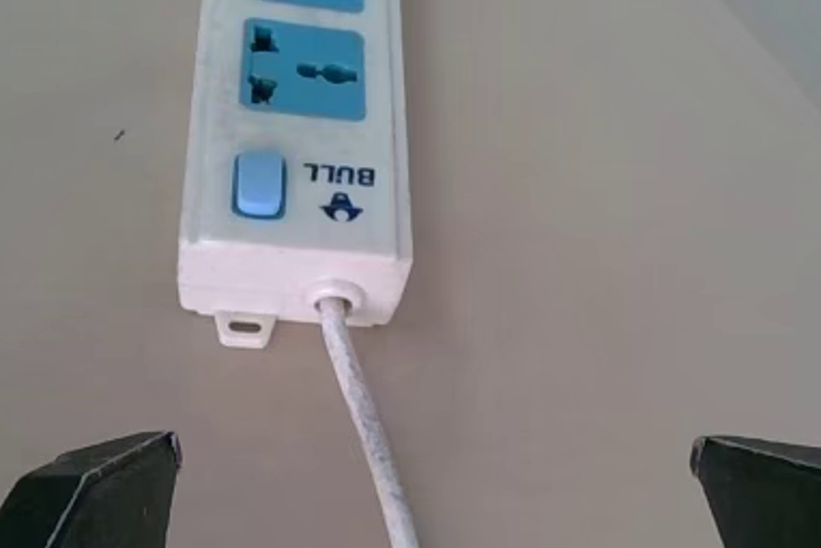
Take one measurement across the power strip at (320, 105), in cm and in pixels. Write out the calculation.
Actual size ≈ 5.8 cm
Edge pixels: (192, 105), (402, 105)
Apparent size = 402 − 192 = 210 px
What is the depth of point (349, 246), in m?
0.21
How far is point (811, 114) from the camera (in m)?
0.37
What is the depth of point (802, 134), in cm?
36.2
